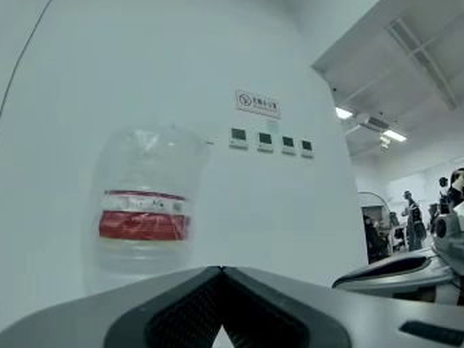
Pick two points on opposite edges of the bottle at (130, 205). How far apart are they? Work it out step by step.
Real size ≈ 23.0 cm
Endpoints: (95, 200), (192, 216)
Size in pixels = sqrt((192 - 95)^2 + (216 - 200)^2) = 98 px
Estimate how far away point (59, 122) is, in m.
0.607
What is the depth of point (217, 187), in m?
0.790
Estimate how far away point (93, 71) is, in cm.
72.2
